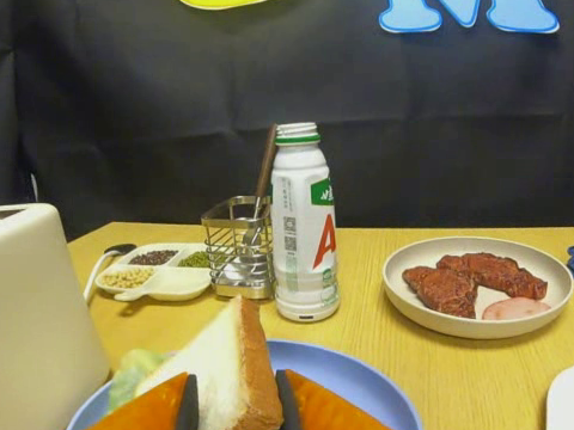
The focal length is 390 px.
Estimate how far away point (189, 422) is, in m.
0.102
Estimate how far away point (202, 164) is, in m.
0.703
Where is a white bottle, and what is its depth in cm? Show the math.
Pixel: (300, 169)
Endpoints: (271, 224), (332, 220)
Apparent span = sqrt((332 - 271)**2 + (224 - 220)**2) = 61 px
Actual span ~ 5.5 cm
Distance from the camera = focal length * actual span / apparent span = 390 * 5.5 / 61 = 35.2 cm
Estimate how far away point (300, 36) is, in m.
0.588
